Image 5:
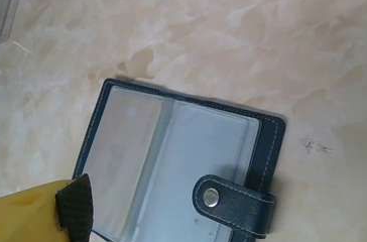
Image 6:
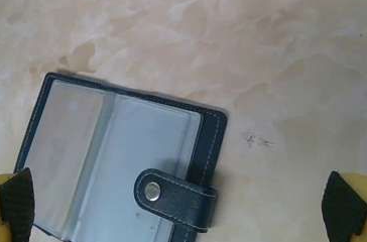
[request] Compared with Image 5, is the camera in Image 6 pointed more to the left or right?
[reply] right
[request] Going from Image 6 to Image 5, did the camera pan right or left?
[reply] left
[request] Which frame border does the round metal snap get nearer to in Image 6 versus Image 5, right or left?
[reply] left
